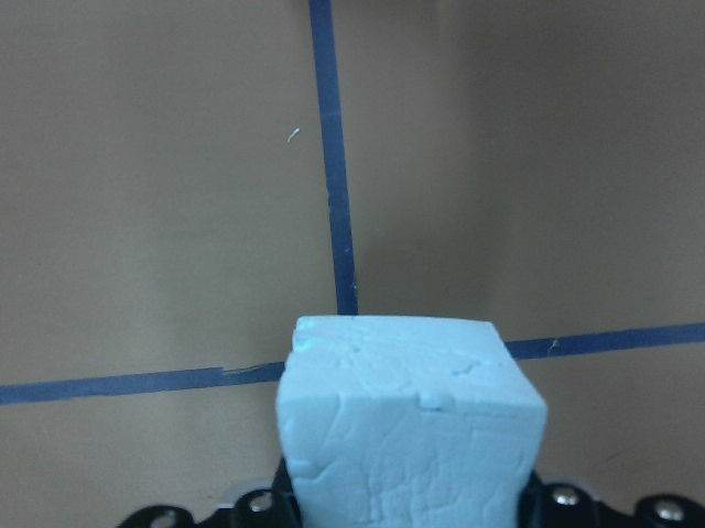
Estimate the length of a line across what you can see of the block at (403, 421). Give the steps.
True size ≈ 6.2 cm
Edges: (278, 421), (544, 421)
Size in pixels = 544 - 278 = 266 px
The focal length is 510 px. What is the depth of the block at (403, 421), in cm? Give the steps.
Depth = focal length × true size / size in pixels = 510 × 6.2 / 266 = 11.9 cm
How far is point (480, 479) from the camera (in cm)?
12.0
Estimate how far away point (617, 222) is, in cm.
24.7
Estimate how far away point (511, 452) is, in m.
0.119
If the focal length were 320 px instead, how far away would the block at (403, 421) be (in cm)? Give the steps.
Depth = focal length × true size / size in pixels = 320 × 6.2 / 266 = 7.5 cm
